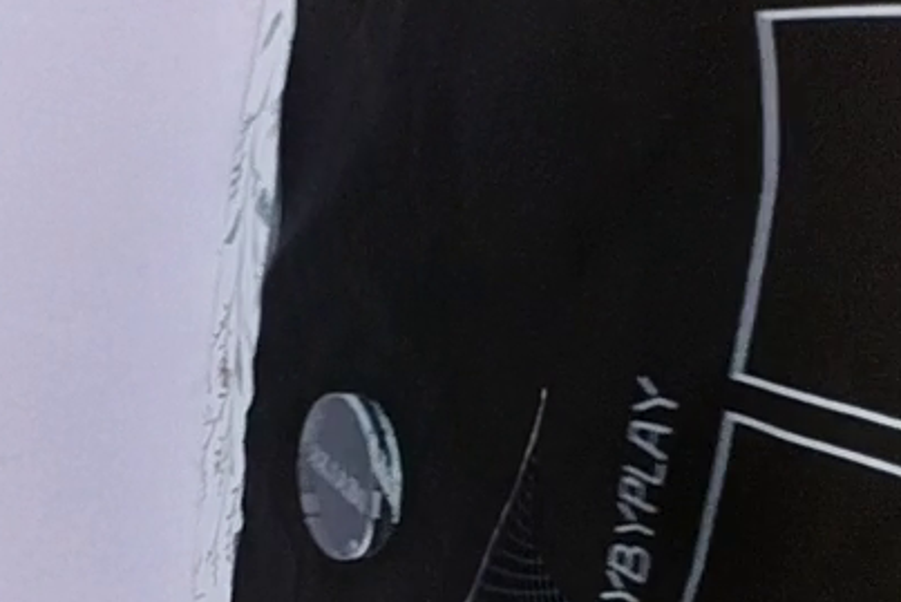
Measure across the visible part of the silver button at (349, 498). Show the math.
Physical size ~ 5.9 cm
Edges: (349, 394), (349, 560)
Size in pixels = 560 - 394 = 166 px
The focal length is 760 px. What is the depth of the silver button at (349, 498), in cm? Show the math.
Depth = focal length * physical size / size in pixels = 760 * 5.9 / 166 = 27.0 cm
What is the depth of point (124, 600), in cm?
41.7
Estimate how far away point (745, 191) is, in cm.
13.9
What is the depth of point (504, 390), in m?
0.20
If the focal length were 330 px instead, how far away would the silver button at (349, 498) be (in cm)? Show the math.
Depth = focal length * physical size / size in pixels = 330 * 5.9 / 166 = 11.7 cm
